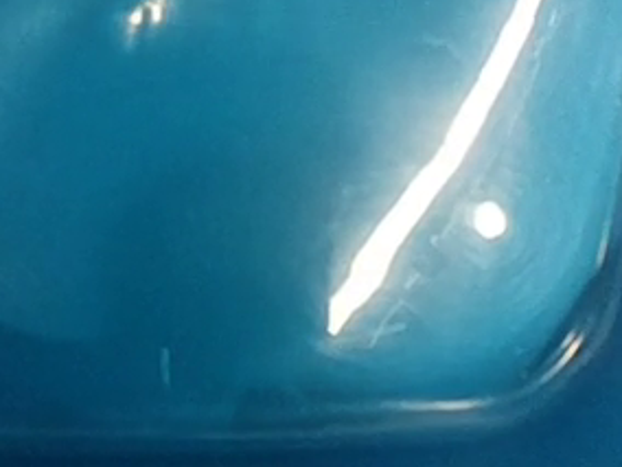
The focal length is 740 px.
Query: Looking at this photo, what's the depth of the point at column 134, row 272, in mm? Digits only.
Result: 85
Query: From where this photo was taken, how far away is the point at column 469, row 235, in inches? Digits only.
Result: 3.7
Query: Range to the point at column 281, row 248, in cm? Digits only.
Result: 8.8
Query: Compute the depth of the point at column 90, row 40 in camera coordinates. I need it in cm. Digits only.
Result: 8.2
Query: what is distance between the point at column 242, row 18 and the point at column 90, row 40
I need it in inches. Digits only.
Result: 0.7
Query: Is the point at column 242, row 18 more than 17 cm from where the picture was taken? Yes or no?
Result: no
